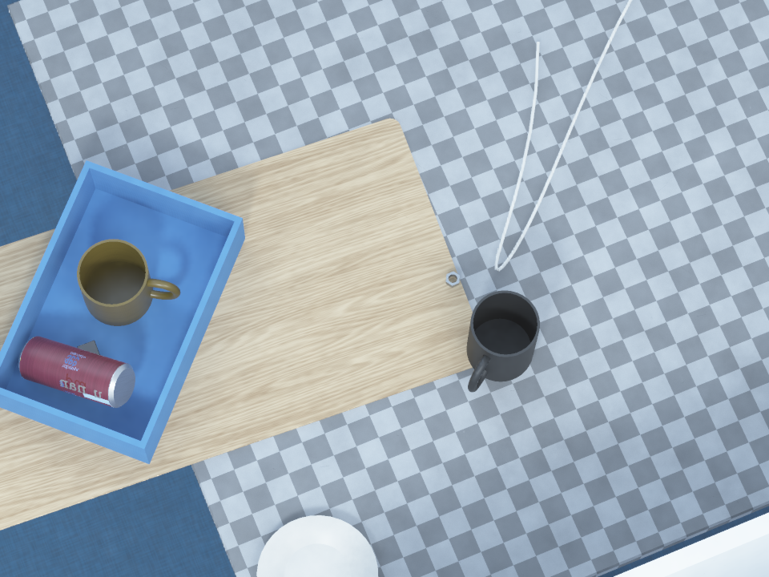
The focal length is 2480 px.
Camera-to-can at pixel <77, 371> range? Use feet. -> About 9 feet.
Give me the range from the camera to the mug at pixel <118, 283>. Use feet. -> About 10 feet.
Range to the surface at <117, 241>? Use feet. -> About 10 feet.
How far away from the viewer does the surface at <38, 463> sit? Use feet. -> About 10 feet.
